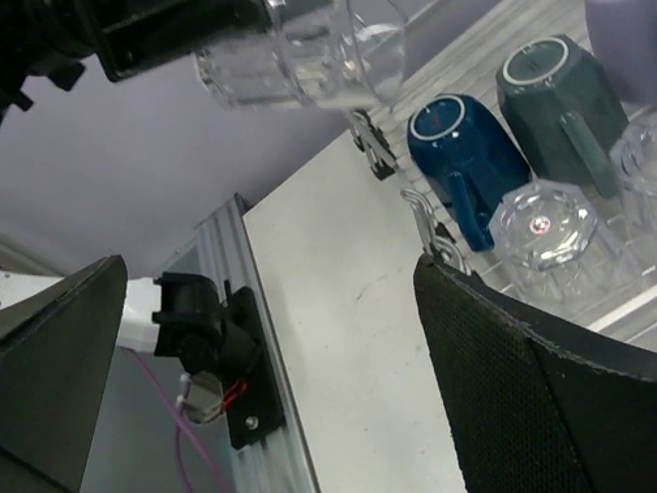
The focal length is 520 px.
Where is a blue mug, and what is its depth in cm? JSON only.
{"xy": [464, 162], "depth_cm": 40.5}
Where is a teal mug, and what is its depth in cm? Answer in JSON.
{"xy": [555, 103], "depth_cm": 37.0}
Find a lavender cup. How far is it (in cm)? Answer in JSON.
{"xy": [627, 13], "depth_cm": 37.5}
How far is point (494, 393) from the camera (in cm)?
9.4
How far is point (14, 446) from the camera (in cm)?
8.6
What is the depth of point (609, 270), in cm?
33.3
